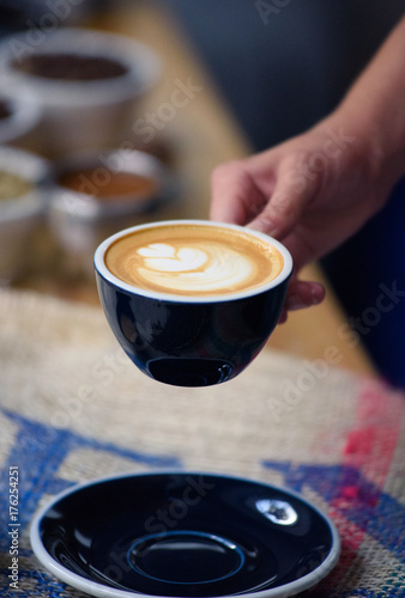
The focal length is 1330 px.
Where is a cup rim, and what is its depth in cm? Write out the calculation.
Pixel: (192, 298)
Edges: (94, 262), (292, 264)
Apparent span = sqrt((292 - 94)**2 + (264 - 262)**2) = 198 px
Real span ~ 9.6 cm
Distance from the camera = focal length * real span / apparent span = 1330 * 9.6 / 198 = 64.5 cm
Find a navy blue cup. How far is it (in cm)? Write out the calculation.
Pixel: (191, 321)
Edges: (107, 318), (274, 325)
Apparent span = sqrt((274 - 107)**2 + (325 - 318)**2) = 167 px
Real span ~ 7.9 cm
Distance from the camera = focal length * real span / apparent span = 1330 * 7.9 / 167 = 62.9 cm
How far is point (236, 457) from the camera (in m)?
0.796
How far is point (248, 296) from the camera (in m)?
0.619
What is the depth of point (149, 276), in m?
0.652
